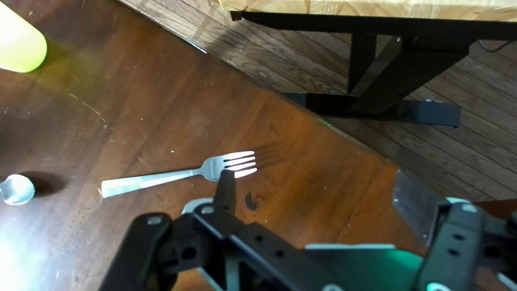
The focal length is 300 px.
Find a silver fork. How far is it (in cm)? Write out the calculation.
Location: (236, 162)
Edge pixels: (101, 185), (255, 162)
Size in pixels = √((255 − 101)² + (185 − 162)²) = 156 px
Actual size ≈ 18.7 cm
Depth = focal length × actual size ÷ size in pixels = 300 × 18.7 ÷ 156 = 36.0 cm
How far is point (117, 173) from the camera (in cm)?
35.4
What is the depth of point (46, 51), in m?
0.381
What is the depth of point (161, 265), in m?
0.096
